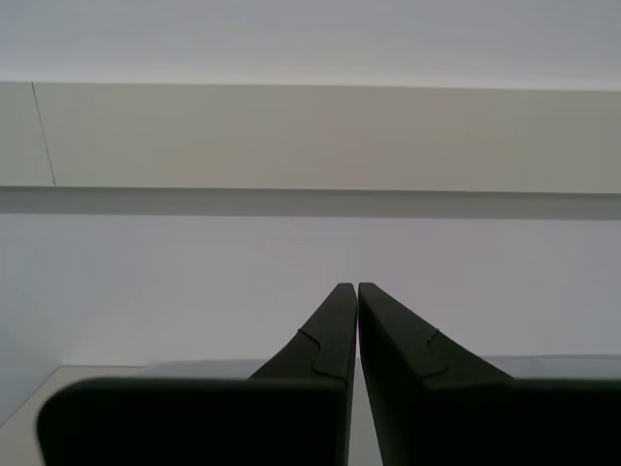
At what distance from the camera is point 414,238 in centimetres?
53.7

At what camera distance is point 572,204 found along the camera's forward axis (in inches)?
20.48

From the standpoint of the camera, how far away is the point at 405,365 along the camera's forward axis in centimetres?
6.3

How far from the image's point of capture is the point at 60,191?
507 millimetres

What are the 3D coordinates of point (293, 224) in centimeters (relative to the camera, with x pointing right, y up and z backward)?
(-3.5, 1.7, -52.8)

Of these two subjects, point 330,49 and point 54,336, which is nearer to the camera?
point 330,49

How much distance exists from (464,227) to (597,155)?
6.81 inches

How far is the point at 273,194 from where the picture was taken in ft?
1.679

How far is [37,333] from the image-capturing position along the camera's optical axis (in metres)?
0.580

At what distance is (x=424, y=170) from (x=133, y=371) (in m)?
0.524

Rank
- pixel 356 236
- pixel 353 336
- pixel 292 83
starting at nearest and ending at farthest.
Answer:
pixel 353 336
pixel 292 83
pixel 356 236

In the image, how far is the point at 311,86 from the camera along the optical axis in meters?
0.412

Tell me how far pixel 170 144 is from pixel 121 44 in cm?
13.1

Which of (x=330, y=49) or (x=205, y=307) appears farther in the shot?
(x=205, y=307)

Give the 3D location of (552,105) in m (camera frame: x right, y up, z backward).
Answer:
(0.262, 0.147, -0.423)

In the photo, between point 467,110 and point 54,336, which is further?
point 54,336

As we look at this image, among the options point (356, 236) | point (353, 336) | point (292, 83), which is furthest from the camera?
point (356, 236)

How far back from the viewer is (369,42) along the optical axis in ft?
1.441

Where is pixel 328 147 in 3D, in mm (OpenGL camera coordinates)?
(11, 103, -436)

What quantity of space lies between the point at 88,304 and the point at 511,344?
0.652 m

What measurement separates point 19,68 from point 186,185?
0.238 m

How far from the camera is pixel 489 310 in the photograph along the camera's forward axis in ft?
1.893

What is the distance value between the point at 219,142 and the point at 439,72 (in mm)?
270
